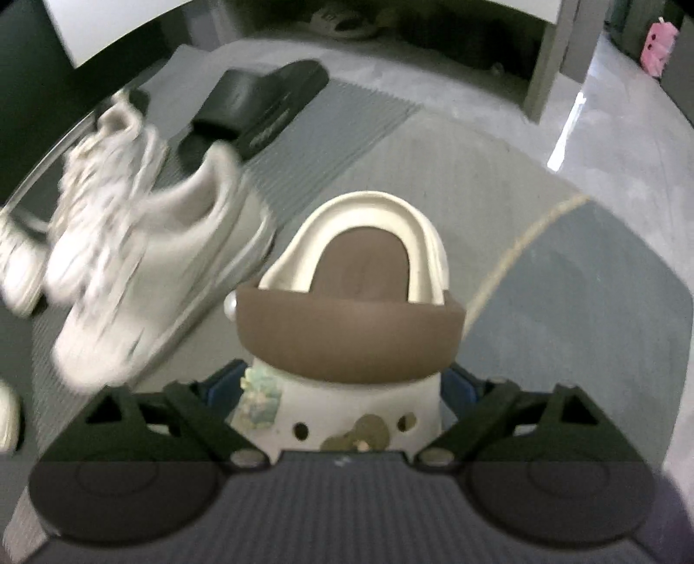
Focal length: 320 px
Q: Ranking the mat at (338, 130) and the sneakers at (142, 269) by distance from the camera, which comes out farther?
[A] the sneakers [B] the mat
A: [B]
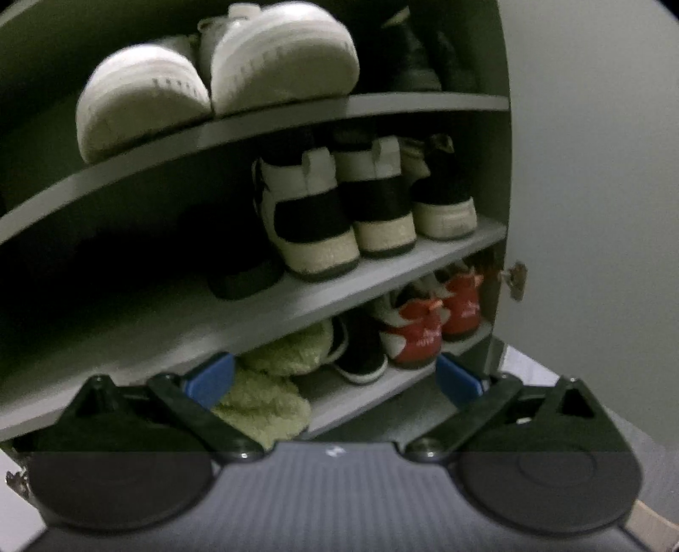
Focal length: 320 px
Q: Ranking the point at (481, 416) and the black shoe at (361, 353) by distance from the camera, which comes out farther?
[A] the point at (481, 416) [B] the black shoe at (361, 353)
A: [B]
